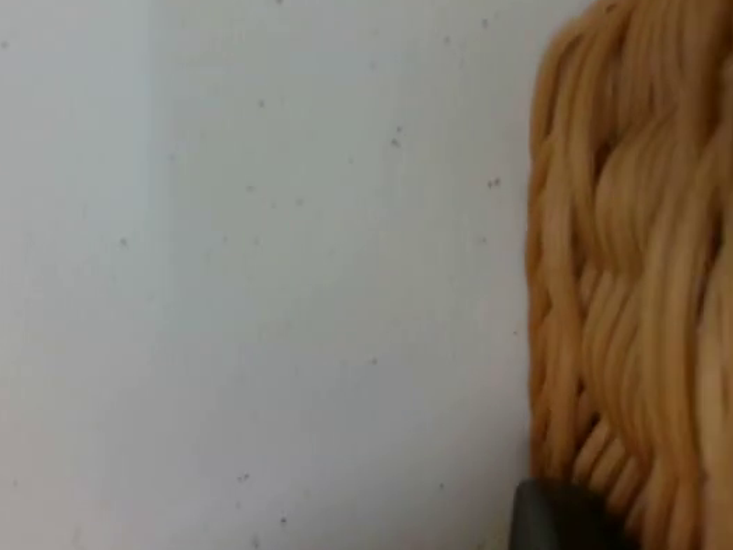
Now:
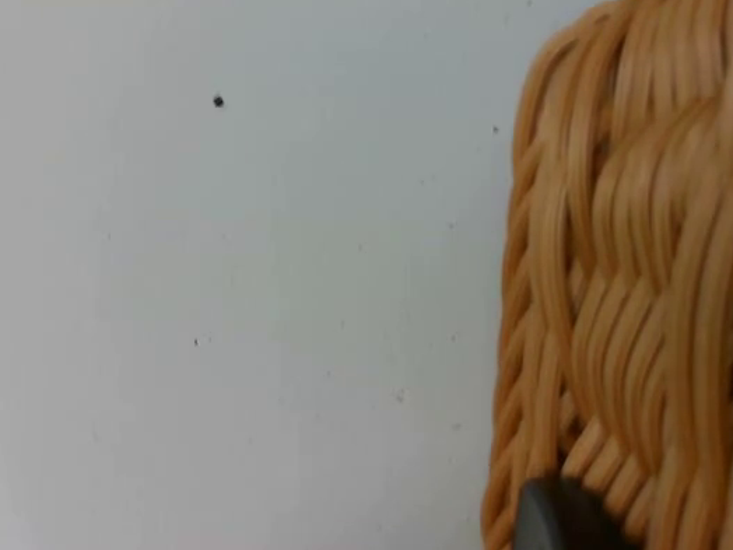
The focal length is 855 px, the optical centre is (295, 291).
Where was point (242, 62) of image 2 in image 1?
out of view
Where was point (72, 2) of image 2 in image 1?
out of view
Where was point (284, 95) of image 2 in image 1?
out of view
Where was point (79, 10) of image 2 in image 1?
out of view
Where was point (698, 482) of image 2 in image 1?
on the gripper
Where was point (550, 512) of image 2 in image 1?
on the gripper
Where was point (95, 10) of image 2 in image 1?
out of view
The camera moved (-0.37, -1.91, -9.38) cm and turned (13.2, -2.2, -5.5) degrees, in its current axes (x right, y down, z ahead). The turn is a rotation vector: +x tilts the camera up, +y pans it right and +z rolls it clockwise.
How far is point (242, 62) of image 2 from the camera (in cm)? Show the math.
Match in image 1: out of view, so can't triangulate
Estimated depth ≈ 19.2 cm
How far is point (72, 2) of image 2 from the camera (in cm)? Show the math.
Match in image 1: out of view, so can't triangulate
Estimated depth ≈ 17.8 cm
